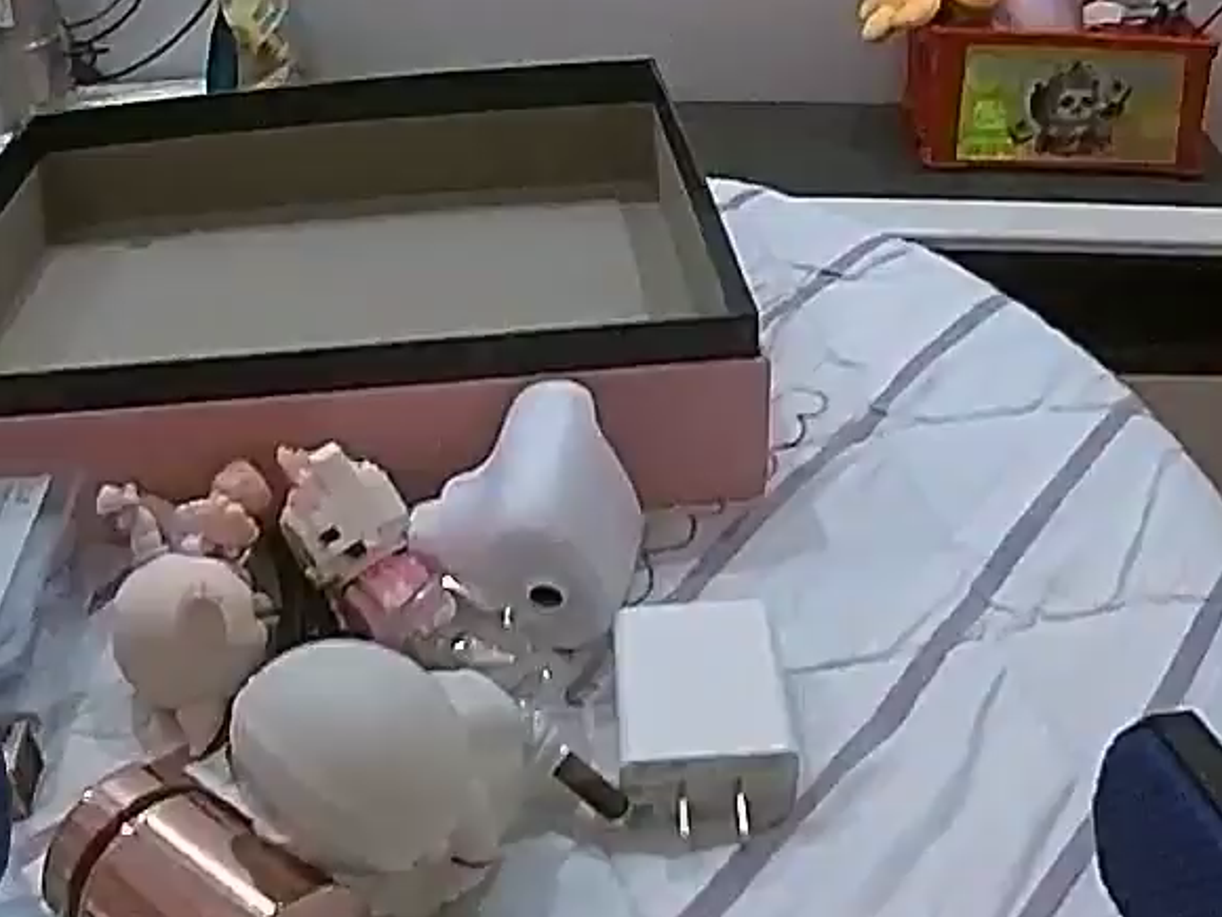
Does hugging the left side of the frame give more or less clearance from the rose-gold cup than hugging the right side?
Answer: Less
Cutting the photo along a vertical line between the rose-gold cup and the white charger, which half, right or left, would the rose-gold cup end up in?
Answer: Left
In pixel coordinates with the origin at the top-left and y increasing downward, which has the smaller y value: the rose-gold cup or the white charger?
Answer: The white charger
